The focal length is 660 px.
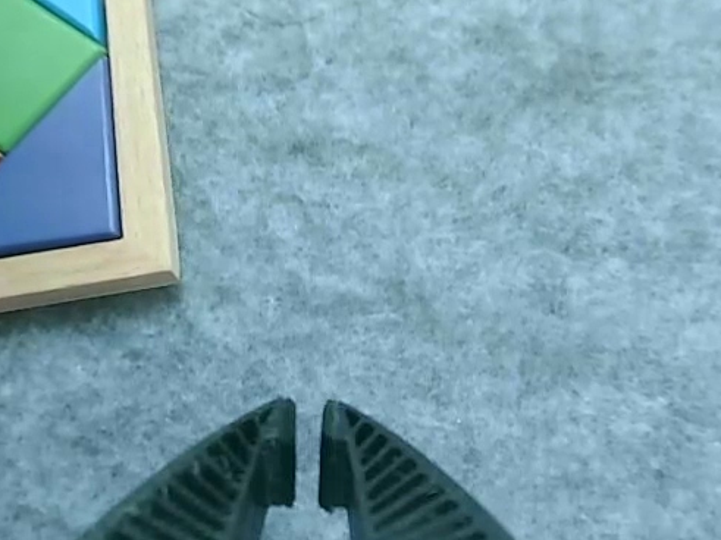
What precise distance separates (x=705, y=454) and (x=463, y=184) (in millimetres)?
82

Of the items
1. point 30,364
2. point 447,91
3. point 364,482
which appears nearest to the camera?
point 364,482

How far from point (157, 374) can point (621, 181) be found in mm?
121

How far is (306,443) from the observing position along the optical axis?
5.78 inches

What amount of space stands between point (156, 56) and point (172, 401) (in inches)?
3.52

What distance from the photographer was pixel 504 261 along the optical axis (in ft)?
0.525

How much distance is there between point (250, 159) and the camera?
0.166 m

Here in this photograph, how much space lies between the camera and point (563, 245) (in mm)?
162

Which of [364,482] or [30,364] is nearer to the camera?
[364,482]

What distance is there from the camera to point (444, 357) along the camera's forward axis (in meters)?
0.153

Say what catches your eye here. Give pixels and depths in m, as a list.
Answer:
- dark blue triangle (34, 191): 0.154 m

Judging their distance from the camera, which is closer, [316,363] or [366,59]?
[316,363]

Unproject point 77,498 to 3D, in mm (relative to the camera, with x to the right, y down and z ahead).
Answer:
(-62, 50, 142)

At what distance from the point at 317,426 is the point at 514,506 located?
0.046 m

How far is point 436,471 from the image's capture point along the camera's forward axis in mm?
104

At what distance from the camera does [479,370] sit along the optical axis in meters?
0.153

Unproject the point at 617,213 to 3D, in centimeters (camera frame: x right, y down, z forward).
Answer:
(6.2, -1.4, 16.4)

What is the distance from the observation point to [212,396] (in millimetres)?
149
